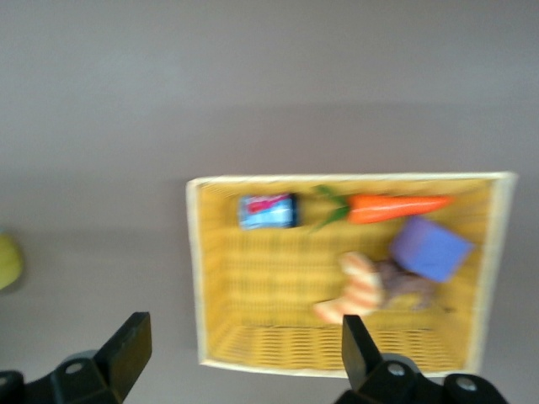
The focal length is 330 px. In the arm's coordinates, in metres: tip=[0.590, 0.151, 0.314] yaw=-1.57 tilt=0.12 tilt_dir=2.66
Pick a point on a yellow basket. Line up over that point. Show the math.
Yellow basket: at (261, 278)
Where the gripper would land: (272, 205)
Error right in the picture ≈ -0.019 m
Error up in the picture ≈ -0.126 m
Picture right, in the arm's axes = (cos(yaw), sin(yaw)) = (cos(-1.57), sin(-1.57)) = (0.001, -1.000)
Picture up, in the arm's axes = (-sin(yaw), cos(yaw)) = (1.000, 0.001)
Move = error right * picture right + error up * picture up = -0.019 * (0.001, -1.000) + (-0.126) * (1.000, 0.001) = (-0.126, 0.019) m
Target = tip + move = (0.590, 0.151) + (-0.126, 0.019) = (0.464, 0.170) m
Length of the move = sqrt((-0.126)^2 + 0.019^2) = 0.127 m
Lined up already (within 0.02 m)? 0.127 >= 0.02, so no
